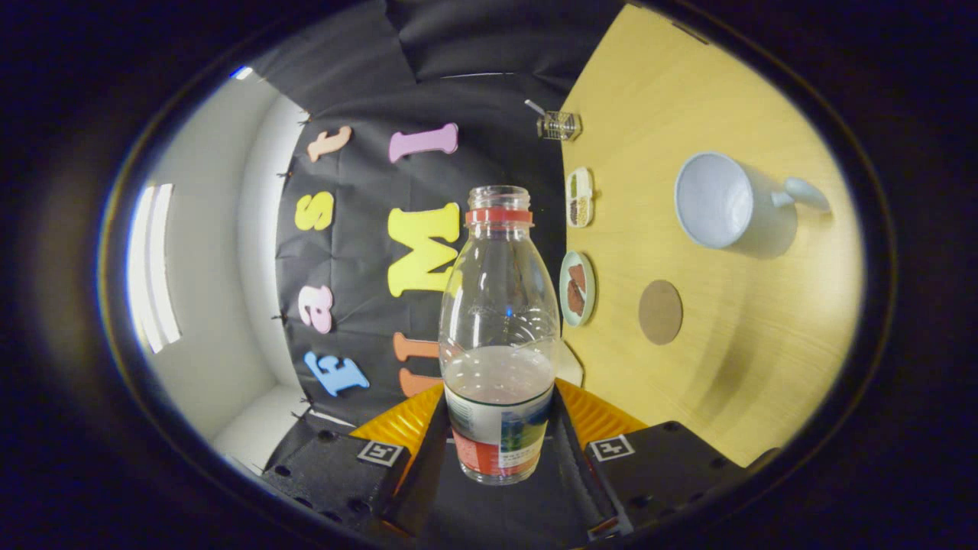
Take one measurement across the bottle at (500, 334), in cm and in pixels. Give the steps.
Physical span ≈ 5.4 cm
Opposite edges: (440, 332), (559, 337)
Span in the image = √((559 - 440)² + (337 - 332)²) = 119 px
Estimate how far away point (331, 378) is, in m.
0.909
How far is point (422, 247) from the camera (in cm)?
79.7
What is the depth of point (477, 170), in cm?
75.4
